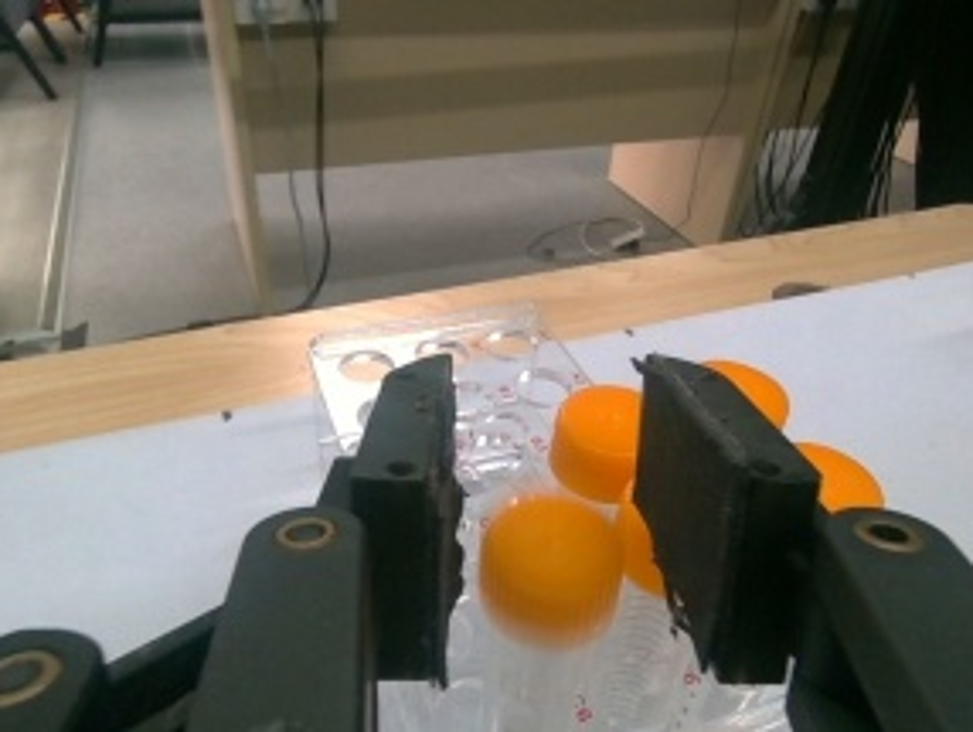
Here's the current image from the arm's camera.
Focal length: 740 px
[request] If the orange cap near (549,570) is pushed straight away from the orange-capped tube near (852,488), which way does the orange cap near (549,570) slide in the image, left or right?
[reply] Left.
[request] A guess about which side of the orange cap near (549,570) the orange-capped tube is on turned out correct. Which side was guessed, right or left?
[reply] Right.
